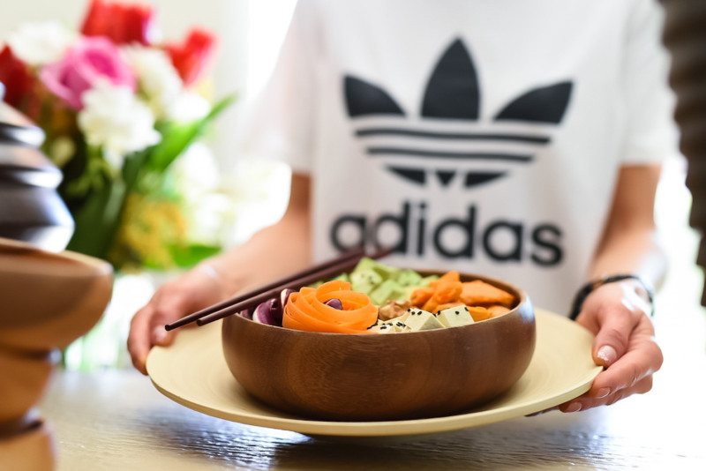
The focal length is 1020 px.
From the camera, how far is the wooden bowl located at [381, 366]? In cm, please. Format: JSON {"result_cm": 55.9}
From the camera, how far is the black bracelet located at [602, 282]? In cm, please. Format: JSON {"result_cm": 81.1}
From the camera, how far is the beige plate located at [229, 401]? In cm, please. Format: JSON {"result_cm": 62.5}
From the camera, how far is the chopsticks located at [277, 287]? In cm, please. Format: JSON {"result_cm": 70.0}
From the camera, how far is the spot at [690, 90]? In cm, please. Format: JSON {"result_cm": 40.6}
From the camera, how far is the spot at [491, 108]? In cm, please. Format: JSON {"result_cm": 108.5}
